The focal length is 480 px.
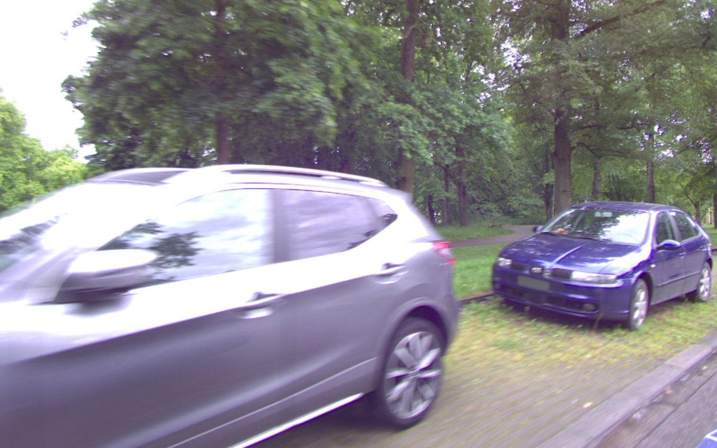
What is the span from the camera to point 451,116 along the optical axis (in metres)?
12.3

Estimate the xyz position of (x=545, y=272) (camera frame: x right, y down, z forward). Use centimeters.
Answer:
(223, 55, 588)

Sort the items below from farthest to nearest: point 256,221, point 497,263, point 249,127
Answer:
point 249,127 > point 497,263 > point 256,221

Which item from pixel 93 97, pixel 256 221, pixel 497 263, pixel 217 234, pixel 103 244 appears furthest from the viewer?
pixel 93 97

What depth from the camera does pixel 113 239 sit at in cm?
196

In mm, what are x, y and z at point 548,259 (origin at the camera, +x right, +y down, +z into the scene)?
(2259, 403, 5863)

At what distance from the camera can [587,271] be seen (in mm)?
5555

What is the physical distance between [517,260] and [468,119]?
281 inches

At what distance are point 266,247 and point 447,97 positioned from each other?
1007 centimetres

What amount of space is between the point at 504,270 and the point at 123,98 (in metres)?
6.07

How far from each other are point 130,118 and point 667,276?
30.3 feet

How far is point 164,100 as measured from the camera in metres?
8.91

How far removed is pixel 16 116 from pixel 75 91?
42525 millimetres

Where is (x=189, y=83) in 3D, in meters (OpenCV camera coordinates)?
(-2.80, -2.24, 7.73)

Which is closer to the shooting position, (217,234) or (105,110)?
(217,234)

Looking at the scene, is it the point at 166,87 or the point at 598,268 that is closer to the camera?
the point at 598,268

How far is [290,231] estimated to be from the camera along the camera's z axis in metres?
2.51

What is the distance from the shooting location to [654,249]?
593 cm

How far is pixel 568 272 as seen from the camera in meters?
5.72

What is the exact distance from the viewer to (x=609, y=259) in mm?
5604

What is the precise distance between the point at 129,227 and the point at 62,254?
4.85ft

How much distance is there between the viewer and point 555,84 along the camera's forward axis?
16557mm
